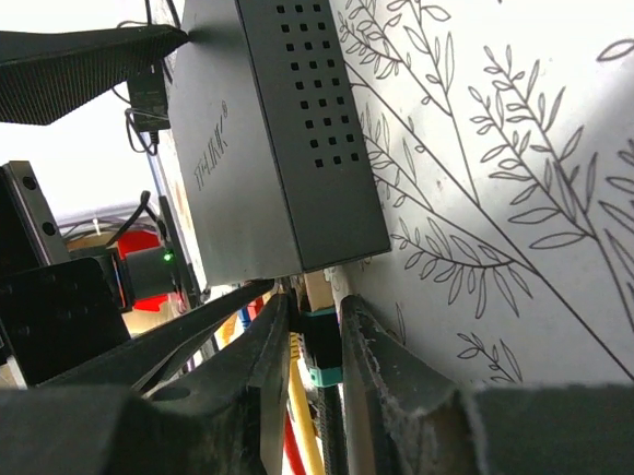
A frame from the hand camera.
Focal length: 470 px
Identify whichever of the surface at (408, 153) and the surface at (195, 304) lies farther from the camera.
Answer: The surface at (195, 304)
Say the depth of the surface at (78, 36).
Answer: About 15.3 centimetres
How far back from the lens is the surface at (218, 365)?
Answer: About 8.8 centimetres
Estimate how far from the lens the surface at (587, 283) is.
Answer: About 7.1 centimetres
